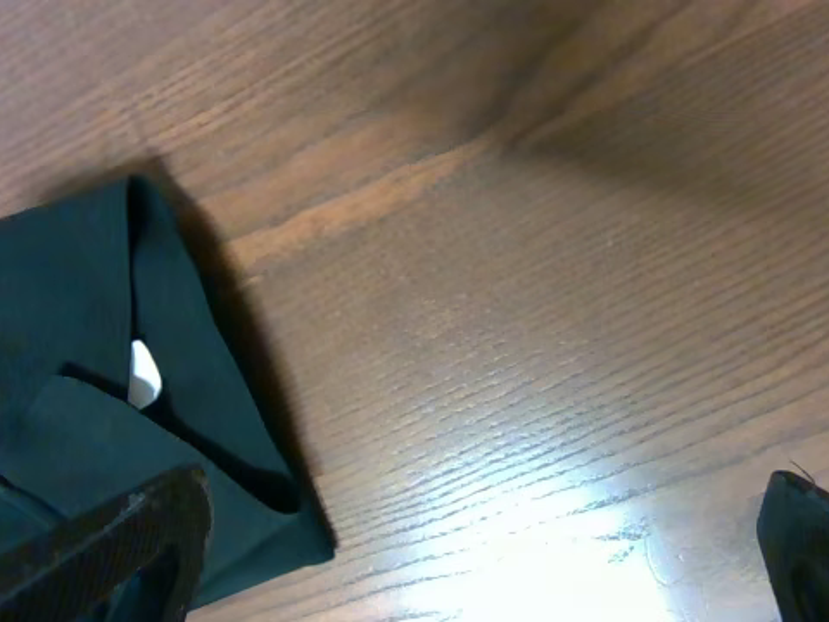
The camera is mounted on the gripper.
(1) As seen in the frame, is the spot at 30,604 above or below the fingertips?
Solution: The spot at 30,604 appears below the fingertips in the frame.
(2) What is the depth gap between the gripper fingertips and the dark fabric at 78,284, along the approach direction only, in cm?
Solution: 18.0 centimeters forward.
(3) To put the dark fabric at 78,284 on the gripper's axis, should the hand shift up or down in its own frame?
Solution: Move down.
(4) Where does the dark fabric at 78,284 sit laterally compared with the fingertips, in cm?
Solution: I'd say 20.1 centimeters to the left.
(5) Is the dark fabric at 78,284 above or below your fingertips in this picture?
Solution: In the picture, the dark fabric at 78,284 is above the fingertips.
